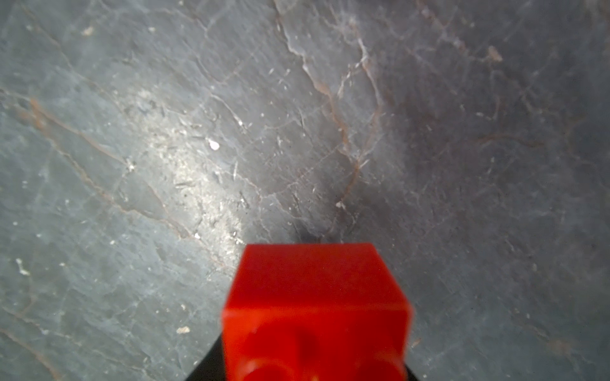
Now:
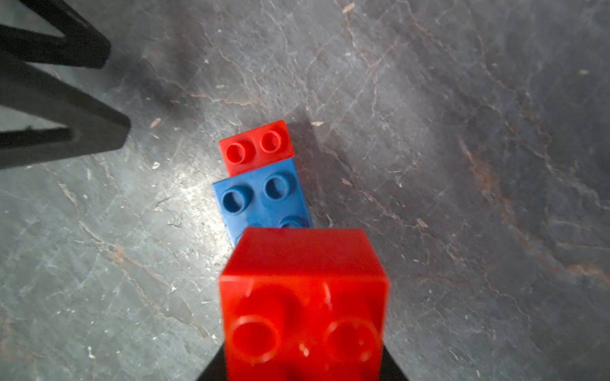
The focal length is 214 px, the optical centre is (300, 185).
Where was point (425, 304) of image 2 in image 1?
[484, 178]
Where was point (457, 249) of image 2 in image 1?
[536, 96]
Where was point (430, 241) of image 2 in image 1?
[502, 84]
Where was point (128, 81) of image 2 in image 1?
out of view
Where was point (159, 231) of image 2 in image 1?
[99, 72]
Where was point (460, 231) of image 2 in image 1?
[545, 67]
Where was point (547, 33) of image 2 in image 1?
out of view
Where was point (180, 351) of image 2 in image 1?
[152, 259]
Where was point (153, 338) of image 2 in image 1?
[112, 242]
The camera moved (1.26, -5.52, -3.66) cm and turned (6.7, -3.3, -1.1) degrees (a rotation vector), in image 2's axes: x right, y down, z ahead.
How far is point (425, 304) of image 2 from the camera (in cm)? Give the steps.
Same point in image 1: (484, 178)
Lens distortion: small, but non-square pixels can throw off triangulation
Depth ≈ 12.5 cm
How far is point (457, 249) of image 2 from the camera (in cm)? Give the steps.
Same point in image 1: (536, 96)
Lens distortion: small
With the camera's turn undone = (536, 96) rotated by (-6.7, 3.3, 1.1) degrees = (556, 124)
Shift in y = 124 - 249 = -125 px
Pixels from centre = 124 - 185 = -61 px
Depth = (focal length · move down - pixels from centre · move ahead) / shift = (214 · (-5.52) - (-61) · (-3.66)) / (-125) = (-1181.28 - 223.26) / (-125) = -1404.54 / (-125) = 11.2 cm
